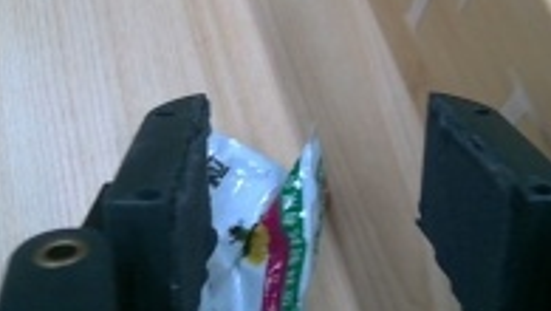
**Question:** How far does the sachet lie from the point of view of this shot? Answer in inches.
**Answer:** 6.1

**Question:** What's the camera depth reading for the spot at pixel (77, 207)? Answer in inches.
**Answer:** 6.8

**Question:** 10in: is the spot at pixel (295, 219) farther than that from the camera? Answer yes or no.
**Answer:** No

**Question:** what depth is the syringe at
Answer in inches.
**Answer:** Not visible

